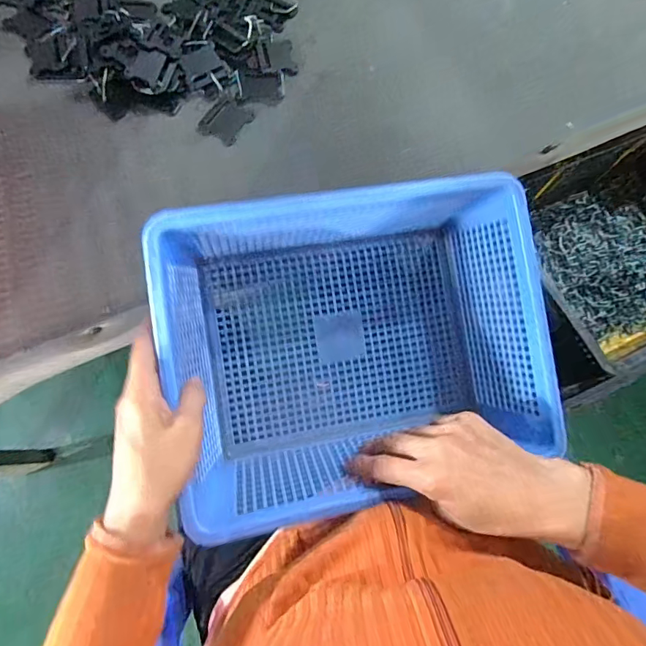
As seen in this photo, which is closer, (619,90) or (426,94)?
(426,94)

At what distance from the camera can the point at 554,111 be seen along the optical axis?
536mm

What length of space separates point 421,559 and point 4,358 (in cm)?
37.7

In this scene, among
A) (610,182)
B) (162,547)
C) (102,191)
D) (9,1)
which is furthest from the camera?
(610,182)

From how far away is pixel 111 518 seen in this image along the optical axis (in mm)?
284

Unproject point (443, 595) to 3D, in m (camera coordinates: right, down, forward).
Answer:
(0.056, 0.126, 0.226)

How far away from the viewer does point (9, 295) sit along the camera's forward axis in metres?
0.405

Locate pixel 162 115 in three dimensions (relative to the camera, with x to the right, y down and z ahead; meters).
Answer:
(-0.177, -0.229, 0.466)

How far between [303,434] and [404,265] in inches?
7.58

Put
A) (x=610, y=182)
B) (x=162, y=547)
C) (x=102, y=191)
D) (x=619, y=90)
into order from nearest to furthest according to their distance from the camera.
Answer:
(x=162, y=547), (x=102, y=191), (x=619, y=90), (x=610, y=182)

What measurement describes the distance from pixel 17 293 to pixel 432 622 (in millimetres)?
415

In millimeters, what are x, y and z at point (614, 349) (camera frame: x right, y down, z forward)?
(381, 31, 605)

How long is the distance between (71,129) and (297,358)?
1.128 feet

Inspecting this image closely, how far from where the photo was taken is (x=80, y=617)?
271 mm

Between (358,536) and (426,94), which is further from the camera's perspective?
(426,94)

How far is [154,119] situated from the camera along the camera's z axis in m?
0.464

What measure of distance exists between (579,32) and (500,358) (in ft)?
1.545

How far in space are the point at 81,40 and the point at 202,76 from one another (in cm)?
13.5

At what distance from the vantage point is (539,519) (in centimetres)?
30.3

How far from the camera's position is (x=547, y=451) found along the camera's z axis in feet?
1.234

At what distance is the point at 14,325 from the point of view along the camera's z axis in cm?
39.7

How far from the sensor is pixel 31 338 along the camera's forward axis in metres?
0.396

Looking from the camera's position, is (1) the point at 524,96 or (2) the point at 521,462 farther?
(1) the point at 524,96
